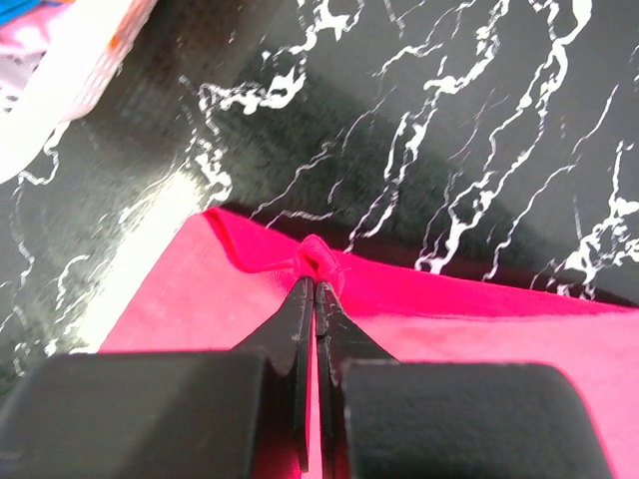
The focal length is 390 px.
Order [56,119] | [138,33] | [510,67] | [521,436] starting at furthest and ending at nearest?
[510,67] → [138,33] → [56,119] → [521,436]

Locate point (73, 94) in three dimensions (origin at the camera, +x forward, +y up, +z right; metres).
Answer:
(0.139, 0.054, -0.089)

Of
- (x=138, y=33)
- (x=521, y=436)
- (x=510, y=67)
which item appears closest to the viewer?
(x=521, y=436)

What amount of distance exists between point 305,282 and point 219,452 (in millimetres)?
110

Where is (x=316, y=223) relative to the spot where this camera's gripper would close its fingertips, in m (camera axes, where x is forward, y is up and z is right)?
(0.109, 0.033, -0.001)

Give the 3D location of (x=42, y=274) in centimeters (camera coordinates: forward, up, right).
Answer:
(24.4, -2.0, -17.7)

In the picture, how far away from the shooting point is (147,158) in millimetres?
240

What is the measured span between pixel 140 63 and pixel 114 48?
0.037 m

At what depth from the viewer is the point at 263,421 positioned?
0.132ft

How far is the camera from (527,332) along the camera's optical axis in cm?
27.9

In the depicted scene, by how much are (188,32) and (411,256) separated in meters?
0.200

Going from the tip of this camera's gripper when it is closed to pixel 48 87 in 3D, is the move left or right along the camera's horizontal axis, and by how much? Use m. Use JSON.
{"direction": "left", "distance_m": 0.093}

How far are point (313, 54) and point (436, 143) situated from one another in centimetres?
9.8

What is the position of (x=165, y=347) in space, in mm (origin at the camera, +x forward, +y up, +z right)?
(256, -69, -103)

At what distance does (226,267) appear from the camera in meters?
0.246

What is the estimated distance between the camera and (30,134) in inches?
5.36

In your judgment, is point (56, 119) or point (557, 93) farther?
point (557, 93)

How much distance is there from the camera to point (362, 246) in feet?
0.868

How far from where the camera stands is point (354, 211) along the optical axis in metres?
0.260

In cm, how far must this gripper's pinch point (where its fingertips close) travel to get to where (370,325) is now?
11.6

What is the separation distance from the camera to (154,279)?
25.0 centimetres

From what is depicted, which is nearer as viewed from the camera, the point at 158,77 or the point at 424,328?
the point at 158,77

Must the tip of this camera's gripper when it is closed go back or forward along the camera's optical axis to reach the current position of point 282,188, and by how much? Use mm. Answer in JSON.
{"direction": "forward", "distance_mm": 103}

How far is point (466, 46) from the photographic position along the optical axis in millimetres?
250

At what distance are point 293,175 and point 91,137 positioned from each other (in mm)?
124

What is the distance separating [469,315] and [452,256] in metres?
0.042

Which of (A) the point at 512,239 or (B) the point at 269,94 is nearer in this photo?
(B) the point at 269,94
